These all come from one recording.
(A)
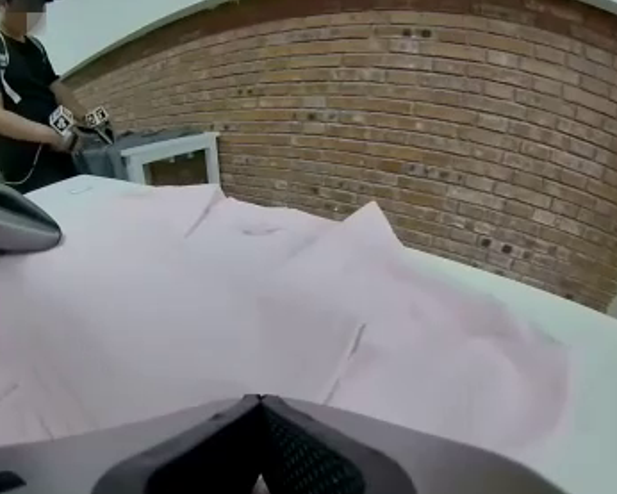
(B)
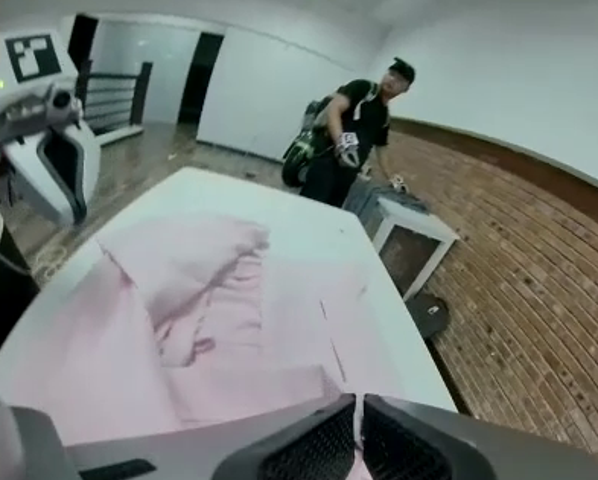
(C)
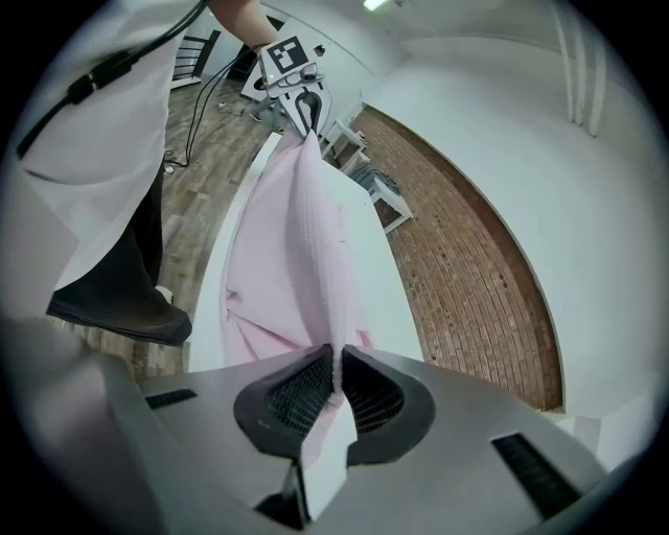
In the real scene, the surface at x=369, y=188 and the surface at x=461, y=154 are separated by 45.7 inches, point to point.
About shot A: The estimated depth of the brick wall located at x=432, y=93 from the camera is 37.2 inches.
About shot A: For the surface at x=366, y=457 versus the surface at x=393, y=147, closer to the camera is the surface at x=366, y=457.
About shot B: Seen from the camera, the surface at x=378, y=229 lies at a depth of 49.1 inches.
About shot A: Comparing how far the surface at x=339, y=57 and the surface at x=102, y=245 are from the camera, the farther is the surface at x=339, y=57.
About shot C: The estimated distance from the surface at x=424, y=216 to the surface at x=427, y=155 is 33.5 inches.
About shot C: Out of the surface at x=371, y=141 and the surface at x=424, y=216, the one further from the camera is the surface at x=371, y=141.
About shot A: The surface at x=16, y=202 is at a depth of 7.2 inches.
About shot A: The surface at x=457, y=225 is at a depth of 43.7 inches.
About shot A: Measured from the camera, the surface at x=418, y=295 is 7.0 inches away.
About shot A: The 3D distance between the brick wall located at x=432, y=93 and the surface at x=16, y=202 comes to 47.8 inches.
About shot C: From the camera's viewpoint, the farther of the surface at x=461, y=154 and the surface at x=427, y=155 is the surface at x=427, y=155.
